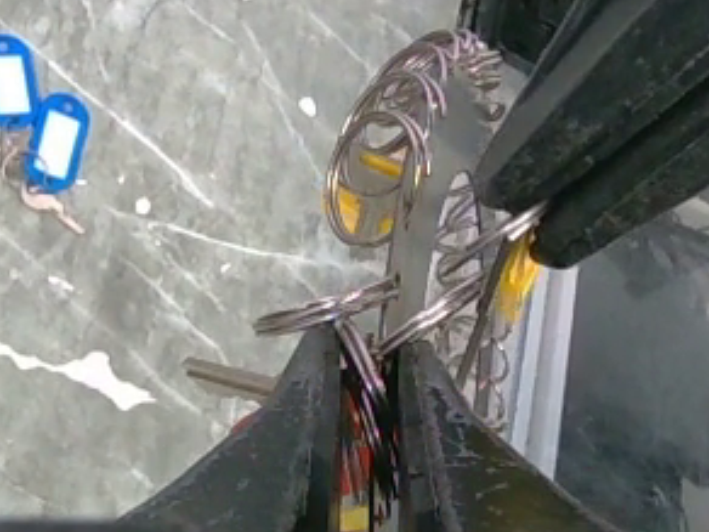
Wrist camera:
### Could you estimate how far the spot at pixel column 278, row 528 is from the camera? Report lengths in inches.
3.1 inches.

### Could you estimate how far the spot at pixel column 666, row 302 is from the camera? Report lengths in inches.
22.3 inches.

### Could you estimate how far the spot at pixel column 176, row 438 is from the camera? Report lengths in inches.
16.0 inches.

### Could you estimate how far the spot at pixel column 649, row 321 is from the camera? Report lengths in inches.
21.8 inches.

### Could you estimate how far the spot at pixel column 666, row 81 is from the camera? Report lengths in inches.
3.6 inches.

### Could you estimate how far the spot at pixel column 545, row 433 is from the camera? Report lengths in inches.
19.1 inches.

